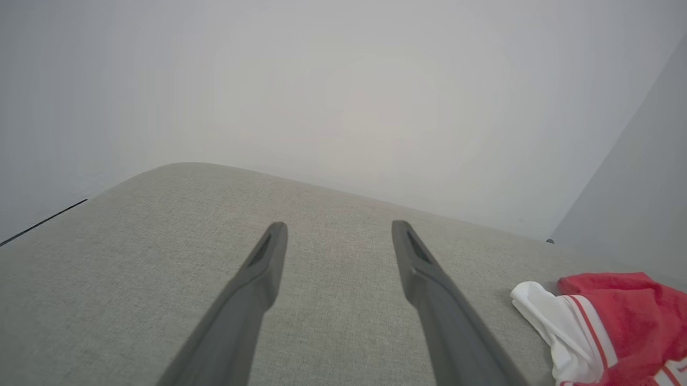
**Question:** What's the length of the vector from the spot at (306, 286) to the spot at (402, 137)? Measure in inches. Answer in JSON.
**Answer:** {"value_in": 16.0}

**Question:** What's the length of the vector from the spot at (403, 97) to the spot at (196, 45)? Measure in inches. Answer in JSON.
**Answer:** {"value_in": 15.7}

**Question:** What's the length of the vector from the spot at (331, 368) to the spot at (175, 239)? Measure in inches. Answer in JSON.
**Answer:** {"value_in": 7.6}

**Question:** I'd like to know which is nearer the camera: the spot at (402, 137) or the spot at (331, 368). Answer in JSON.
**Answer:** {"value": "spot at (331, 368)"}

**Question:** distance camera the spot at (196, 45)
Measure in inches. Answer in JSON.
**Answer:** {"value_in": 18.5}

**Question:** Which is at less depth: the spot at (403, 97) or the spot at (306, 286)? Answer in JSON.
**Answer:** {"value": "spot at (306, 286)"}

**Question:** What's the distance from my viewpoint to the spot at (175, 239)? Measure in inches. Answer in JSON.
**Answer:** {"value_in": 10.2}

**Question:** What distance is the spot at (303, 52) from the camera at? Measure in inches. Answer in JSON.
**Answer:** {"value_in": 18.9}

